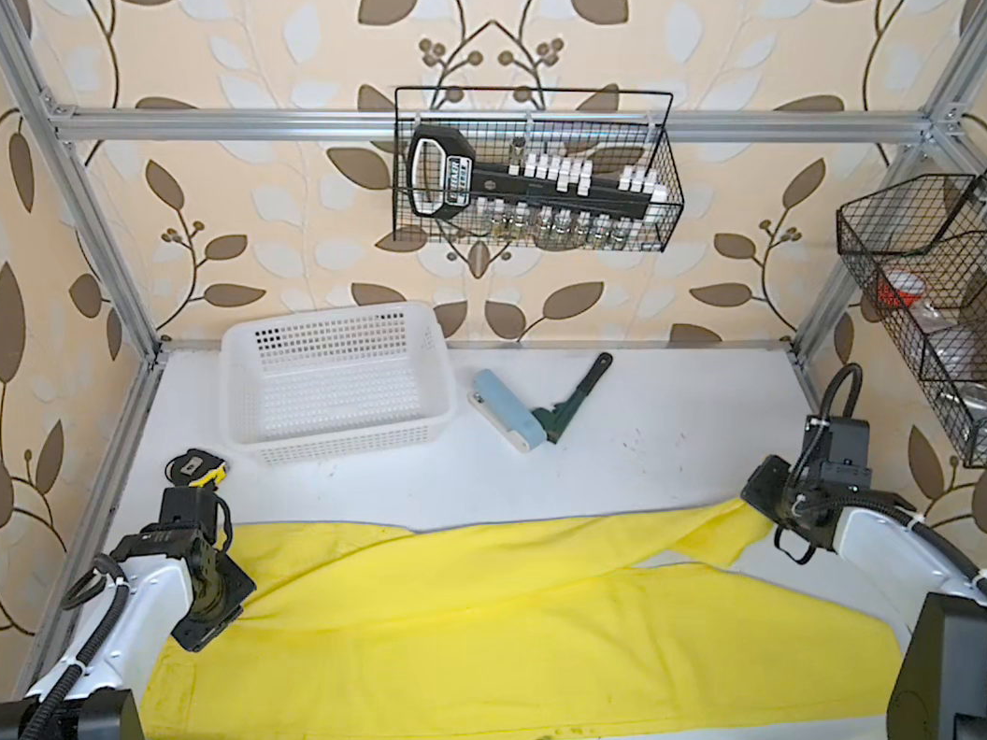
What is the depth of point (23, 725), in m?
0.44
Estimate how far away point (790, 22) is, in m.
0.85
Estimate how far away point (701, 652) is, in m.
0.88
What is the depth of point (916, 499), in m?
0.99
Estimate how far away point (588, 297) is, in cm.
118.7
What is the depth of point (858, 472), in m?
0.71
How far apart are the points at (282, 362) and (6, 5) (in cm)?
58.7
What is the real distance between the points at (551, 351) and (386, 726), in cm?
68.5
